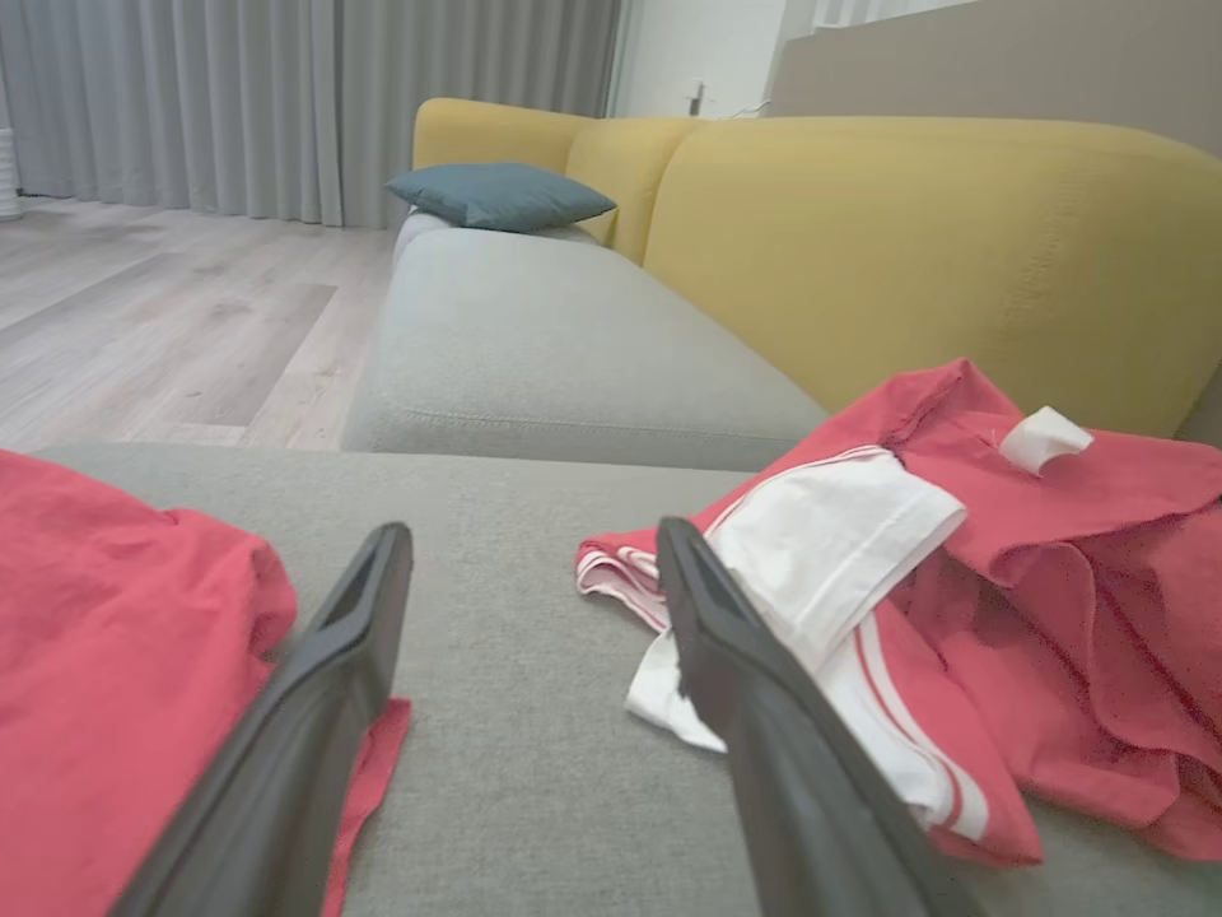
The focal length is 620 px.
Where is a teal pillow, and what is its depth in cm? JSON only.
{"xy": [498, 195], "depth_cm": 158.3}
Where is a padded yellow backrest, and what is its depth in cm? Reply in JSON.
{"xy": [937, 242], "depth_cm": 65.2}
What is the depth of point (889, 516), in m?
0.284
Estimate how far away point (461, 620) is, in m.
0.287
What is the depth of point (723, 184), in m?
1.179
